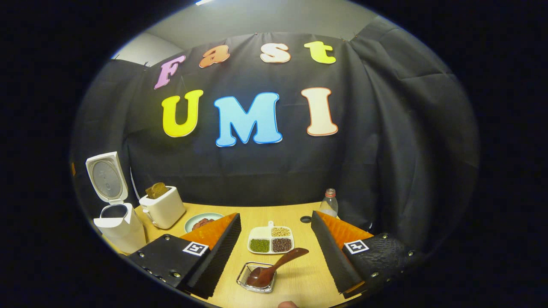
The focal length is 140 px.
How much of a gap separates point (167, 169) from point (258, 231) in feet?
2.312

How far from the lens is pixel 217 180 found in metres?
0.702

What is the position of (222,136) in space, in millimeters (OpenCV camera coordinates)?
(-275, -121, 683)

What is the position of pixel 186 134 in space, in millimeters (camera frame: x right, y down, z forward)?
(-504, -142, 663)

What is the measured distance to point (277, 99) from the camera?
0.667m

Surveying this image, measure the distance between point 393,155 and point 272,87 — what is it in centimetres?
72.3

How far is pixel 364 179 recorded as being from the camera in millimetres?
592

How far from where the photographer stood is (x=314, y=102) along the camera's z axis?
65.8cm

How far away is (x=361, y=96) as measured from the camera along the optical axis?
59.4 cm

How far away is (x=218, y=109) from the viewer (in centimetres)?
66.4

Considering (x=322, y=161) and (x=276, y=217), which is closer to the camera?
(x=276, y=217)

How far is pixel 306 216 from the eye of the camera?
0.522 m

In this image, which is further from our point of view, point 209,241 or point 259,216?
point 259,216

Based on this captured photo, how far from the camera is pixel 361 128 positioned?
605 mm

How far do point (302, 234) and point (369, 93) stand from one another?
875 mm

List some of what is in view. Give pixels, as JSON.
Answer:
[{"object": "chopstick holder", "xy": [245, 279]}, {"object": "table", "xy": [299, 280]}, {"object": "wooden spoon", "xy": [274, 268]}]

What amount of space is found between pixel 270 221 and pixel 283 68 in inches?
35.26

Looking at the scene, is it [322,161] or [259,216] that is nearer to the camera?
[259,216]
